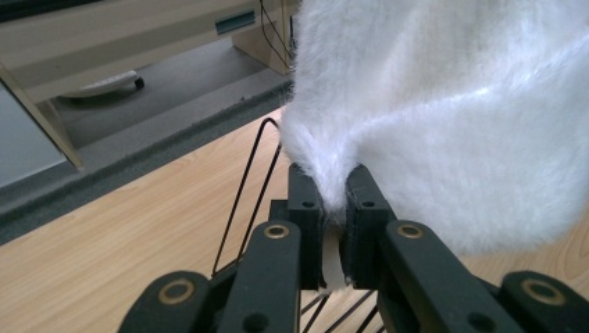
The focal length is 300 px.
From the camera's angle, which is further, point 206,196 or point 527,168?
point 206,196

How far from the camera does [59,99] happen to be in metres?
1.682

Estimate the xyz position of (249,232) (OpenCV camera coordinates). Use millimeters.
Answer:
(-57, 83, 379)

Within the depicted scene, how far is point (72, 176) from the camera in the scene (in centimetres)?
126.8

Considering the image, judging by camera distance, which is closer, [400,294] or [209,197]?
[400,294]

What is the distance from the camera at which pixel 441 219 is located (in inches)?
4.54

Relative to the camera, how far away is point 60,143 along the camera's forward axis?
47.62 inches

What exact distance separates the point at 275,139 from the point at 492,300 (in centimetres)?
46.3

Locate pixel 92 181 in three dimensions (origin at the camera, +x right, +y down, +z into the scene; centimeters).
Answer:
(-86.1, 6.1, 127.2)

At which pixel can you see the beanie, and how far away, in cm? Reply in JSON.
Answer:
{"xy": [446, 104], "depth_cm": 11.2}

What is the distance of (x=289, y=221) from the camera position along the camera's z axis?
0.080m

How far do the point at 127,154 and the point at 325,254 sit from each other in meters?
1.479

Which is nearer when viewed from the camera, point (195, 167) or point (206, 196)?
point (206, 196)

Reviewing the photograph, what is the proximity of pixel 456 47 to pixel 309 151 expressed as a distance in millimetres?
65

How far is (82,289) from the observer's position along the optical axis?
336 millimetres

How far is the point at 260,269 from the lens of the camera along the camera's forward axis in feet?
0.196

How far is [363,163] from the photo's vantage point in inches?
4.45

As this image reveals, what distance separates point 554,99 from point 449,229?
0.060m
